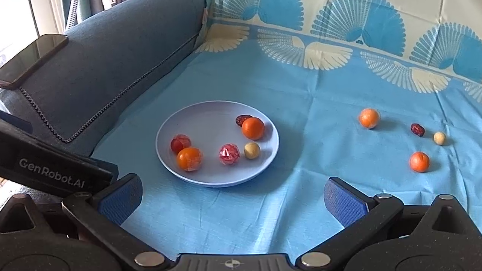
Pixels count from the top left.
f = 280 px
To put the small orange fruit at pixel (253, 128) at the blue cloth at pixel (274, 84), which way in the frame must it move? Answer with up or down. Up.
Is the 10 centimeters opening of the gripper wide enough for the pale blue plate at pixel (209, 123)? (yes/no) No.
